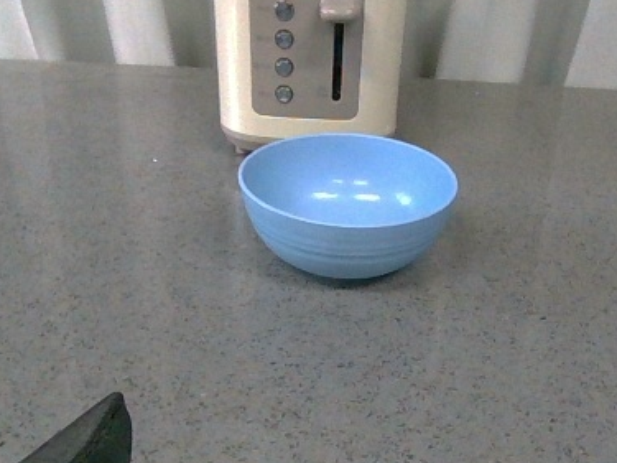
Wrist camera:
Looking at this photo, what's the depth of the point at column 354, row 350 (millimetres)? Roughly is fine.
341mm
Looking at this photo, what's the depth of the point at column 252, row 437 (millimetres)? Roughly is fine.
285mm
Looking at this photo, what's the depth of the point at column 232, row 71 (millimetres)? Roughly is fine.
522mm
